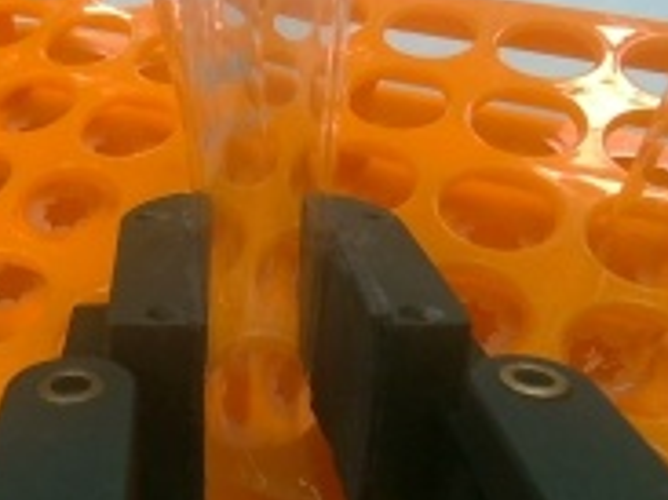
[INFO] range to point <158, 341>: 0.076 meters
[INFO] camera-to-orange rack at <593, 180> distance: 0.137 meters
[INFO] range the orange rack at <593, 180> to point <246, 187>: 0.074 meters
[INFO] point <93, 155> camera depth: 0.139 meters
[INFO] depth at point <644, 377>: 0.116 meters
